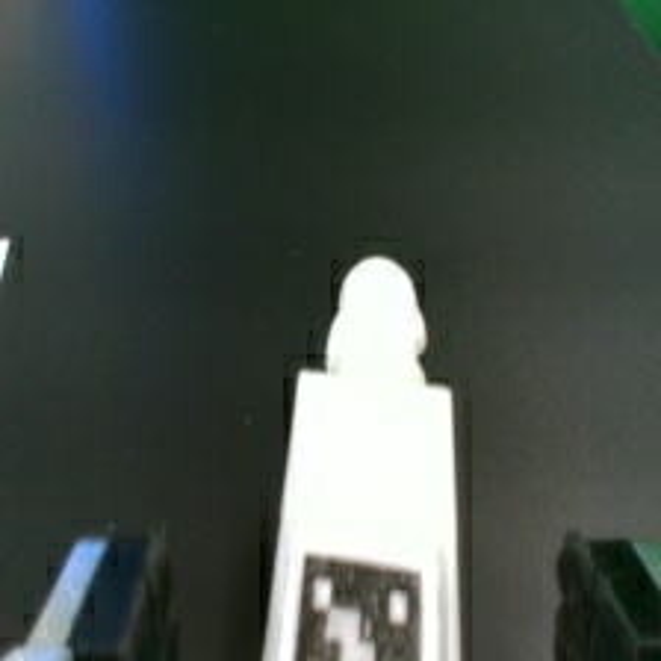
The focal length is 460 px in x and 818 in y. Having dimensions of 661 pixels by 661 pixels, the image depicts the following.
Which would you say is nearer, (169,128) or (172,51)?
(169,128)

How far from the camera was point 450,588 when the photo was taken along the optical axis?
77 millimetres

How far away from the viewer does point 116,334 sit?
0.143 metres

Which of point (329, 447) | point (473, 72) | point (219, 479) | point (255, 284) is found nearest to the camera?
point (329, 447)

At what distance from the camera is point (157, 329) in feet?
0.472

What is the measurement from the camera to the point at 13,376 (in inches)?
5.45

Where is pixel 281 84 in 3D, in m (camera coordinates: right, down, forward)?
(-0.022, -0.057, 0.196)

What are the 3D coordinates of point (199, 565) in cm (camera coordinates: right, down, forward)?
(-3.3, 3.3, 11.3)

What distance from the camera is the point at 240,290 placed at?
0.489 ft

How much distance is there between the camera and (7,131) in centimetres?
19.0

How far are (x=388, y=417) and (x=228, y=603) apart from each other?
1.89 inches

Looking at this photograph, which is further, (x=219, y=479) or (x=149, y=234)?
(x=149, y=234)

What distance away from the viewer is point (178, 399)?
0.133 meters

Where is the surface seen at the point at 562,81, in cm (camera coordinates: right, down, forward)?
(9.2, -5.6, 18.9)

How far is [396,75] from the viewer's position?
19.6 centimetres

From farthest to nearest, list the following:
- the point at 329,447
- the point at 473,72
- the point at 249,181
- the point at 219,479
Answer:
1. the point at 473,72
2. the point at 249,181
3. the point at 219,479
4. the point at 329,447

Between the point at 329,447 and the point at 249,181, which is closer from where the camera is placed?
the point at 329,447

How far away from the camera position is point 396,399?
9.1 cm

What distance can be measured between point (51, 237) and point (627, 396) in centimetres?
18.4

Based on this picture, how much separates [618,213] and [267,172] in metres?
0.122

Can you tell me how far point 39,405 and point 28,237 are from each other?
0.157 ft

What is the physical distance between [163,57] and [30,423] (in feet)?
0.372

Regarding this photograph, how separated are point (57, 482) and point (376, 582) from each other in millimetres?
93
